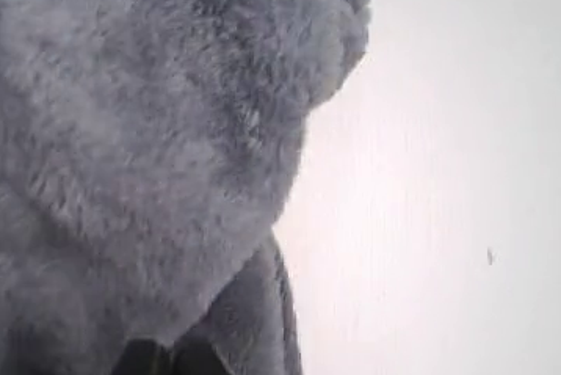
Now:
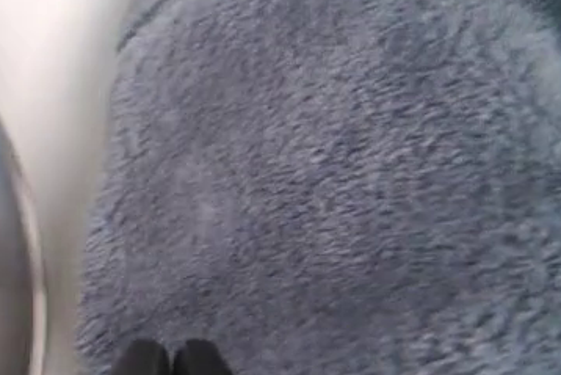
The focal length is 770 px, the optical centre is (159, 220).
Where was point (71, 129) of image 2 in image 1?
out of view
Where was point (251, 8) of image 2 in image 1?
out of view
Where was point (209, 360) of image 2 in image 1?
on the gripper
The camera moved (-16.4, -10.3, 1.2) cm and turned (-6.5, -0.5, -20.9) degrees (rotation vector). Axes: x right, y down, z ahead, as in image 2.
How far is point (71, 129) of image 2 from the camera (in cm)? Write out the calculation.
In image 1: out of view, so can't triangulate
Depth: about 22.9 cm
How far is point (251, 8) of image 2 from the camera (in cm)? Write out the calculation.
In image 1: out of view, so can't triangulate
Depth: about 19.1 cm
